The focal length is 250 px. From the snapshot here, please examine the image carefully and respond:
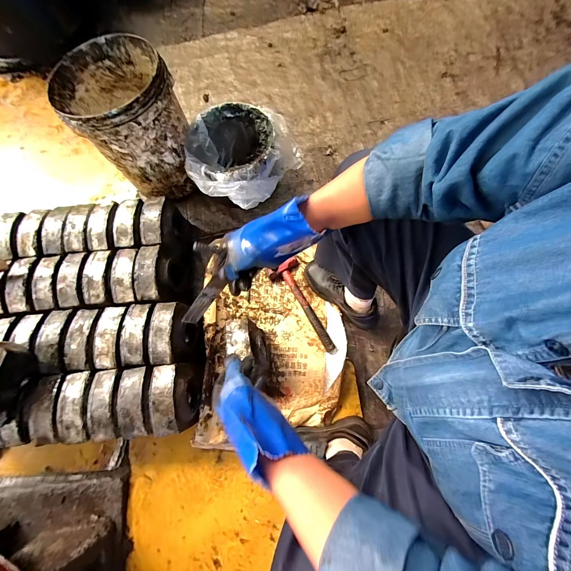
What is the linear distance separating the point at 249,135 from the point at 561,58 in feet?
3.587

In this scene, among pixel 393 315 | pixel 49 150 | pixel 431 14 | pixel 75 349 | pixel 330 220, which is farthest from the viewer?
pixel 49 150

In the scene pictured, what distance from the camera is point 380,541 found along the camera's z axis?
0.710 feet

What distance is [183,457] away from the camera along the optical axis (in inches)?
27.45

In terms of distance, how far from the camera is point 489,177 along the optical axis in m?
0.238

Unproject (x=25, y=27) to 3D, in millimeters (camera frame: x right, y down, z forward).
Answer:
(-1045, -1035, 1018)

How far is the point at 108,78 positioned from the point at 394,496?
117.4 cm

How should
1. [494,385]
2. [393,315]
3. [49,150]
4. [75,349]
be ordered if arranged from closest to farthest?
[494,385], [75,349], [393,315], [49,150]

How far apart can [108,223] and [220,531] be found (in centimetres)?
88.0

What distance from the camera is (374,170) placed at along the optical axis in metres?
0.327

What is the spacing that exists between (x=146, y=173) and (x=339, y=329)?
2.456 feet

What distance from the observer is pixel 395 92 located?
3.024ft

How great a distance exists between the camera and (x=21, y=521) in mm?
644

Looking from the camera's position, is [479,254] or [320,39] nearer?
[479,254]

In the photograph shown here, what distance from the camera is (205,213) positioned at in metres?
0.907

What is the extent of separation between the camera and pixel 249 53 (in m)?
1.029

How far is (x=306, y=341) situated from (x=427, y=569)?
56.1 cm

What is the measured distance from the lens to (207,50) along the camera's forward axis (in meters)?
1.066

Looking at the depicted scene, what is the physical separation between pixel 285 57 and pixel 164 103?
633mm

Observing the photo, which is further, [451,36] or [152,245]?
[451,36]

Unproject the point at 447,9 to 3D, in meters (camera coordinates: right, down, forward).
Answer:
(0.573, -0.977, 0.896)

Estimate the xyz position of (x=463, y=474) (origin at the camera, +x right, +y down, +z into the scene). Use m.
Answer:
(0.165, 0.175, 0.235)

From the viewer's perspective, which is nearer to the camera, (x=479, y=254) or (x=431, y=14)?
(x=479, y=254)
